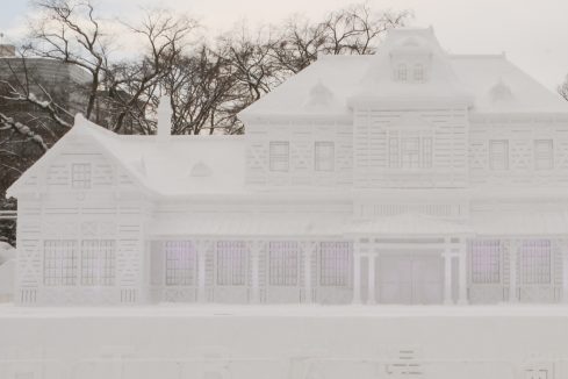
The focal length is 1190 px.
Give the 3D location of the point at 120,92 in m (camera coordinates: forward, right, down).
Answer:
(58.42, -7.87, -4.72)

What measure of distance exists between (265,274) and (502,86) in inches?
381

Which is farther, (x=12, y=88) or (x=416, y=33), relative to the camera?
(x=12, y=88)

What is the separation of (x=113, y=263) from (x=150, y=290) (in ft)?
4.83

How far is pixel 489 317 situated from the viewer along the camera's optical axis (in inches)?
874

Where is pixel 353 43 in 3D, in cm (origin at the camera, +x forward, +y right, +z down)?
(6060, 355, -745)

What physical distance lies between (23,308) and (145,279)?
487cm

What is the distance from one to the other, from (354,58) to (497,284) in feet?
32.4

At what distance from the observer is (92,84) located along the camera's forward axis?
57.6m

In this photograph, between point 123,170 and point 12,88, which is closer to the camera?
point 123,170

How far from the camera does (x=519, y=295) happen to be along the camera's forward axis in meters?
36.2

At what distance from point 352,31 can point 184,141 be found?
2110 centimetres

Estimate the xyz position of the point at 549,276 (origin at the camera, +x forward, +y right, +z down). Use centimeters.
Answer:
(3635, 817, 268)

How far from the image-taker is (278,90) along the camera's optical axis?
39507mm

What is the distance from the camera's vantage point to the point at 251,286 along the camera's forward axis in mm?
37178

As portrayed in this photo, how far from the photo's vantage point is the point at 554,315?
22.3 meters

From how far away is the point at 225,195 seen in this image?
1497 inches

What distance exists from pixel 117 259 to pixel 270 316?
15.3 meters

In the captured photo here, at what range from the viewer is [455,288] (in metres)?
36.3

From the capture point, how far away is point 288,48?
6060cm
